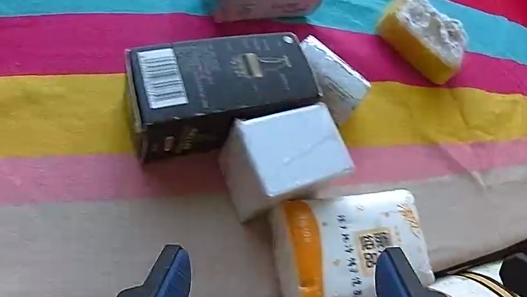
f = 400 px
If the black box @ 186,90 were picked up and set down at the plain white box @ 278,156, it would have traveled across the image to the right.
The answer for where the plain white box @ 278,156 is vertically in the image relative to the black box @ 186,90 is down.
